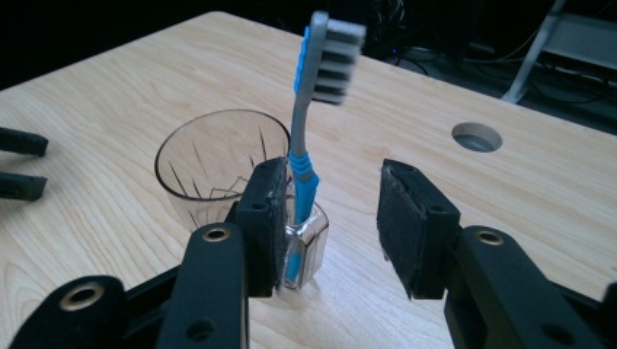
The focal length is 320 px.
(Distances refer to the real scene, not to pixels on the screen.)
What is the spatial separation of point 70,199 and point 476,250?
13.52 inches

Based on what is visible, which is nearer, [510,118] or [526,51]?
[510,118]

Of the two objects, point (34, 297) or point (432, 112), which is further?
point (432, 112)

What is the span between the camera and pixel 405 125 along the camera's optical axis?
0.351m

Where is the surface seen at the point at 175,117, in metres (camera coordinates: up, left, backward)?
(0.069, 0.159, -0.378)

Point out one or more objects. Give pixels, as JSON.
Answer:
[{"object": "clear ribbed glass mug", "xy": [220, 163]}]

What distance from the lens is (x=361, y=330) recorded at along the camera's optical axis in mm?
203

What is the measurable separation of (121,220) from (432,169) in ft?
0.942

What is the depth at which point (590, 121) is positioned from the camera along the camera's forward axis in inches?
55.82

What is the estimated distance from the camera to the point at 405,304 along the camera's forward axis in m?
0.214

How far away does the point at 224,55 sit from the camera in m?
0.489

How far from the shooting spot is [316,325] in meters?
0.207

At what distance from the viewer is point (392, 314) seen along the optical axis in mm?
209

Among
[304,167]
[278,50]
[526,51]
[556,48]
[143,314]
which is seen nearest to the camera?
[143,314]

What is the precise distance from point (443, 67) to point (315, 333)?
6.190ft

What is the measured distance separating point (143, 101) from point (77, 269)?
239 millimetres

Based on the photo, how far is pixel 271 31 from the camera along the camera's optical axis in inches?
21.58

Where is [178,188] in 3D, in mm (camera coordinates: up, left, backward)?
(-8, 77, -188)
